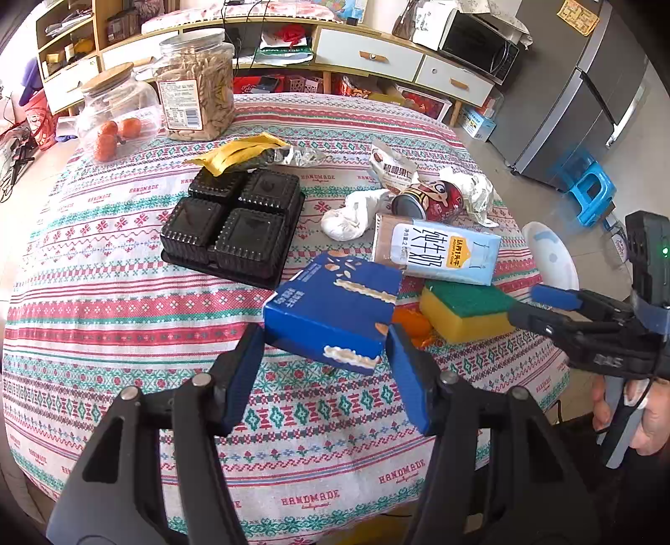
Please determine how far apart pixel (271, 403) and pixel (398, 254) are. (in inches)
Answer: 6.0 in.
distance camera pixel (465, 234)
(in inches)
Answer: 7.7 in.
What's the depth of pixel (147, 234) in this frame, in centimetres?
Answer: 20.9 cm.
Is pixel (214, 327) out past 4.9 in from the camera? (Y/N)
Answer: Y.
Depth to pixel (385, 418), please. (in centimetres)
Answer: 16.9 cm.
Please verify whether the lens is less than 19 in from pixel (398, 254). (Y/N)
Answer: Y.
